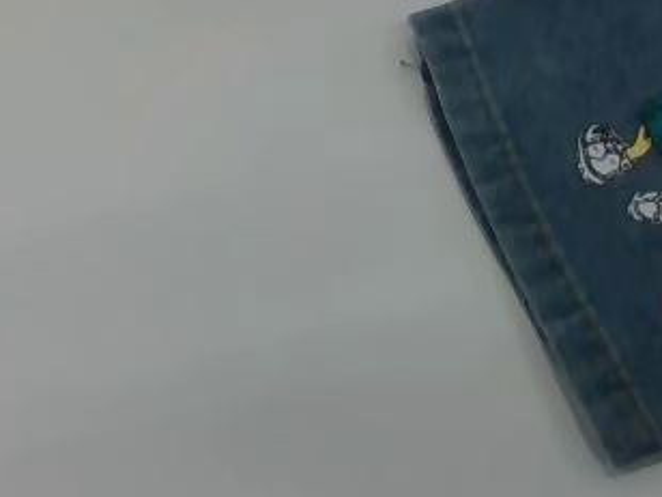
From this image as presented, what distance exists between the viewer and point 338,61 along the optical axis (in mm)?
475

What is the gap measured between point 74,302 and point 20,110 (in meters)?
0.08

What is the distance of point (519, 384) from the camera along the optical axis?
0.40 meters

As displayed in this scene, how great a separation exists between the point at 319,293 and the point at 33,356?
0.304 ft

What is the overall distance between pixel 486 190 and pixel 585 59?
0.06 meters

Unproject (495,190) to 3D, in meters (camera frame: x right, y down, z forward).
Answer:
(0.054, -0.019, 0.435)

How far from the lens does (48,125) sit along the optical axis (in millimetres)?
473

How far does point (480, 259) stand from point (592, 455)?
0.249 ft

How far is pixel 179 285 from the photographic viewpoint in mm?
433

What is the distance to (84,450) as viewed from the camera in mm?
405

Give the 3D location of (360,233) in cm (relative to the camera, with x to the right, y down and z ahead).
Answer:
(1.0, -0.5, 43.6)

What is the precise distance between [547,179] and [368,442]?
0.11 metres

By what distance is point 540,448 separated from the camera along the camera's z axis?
0.39m

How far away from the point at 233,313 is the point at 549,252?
0.340 ft

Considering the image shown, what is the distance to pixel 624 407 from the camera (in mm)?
391

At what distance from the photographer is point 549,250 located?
1.381 feet

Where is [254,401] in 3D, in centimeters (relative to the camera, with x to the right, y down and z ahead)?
(-2.4, 4.7, 40.7)

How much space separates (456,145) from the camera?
1.462 ft
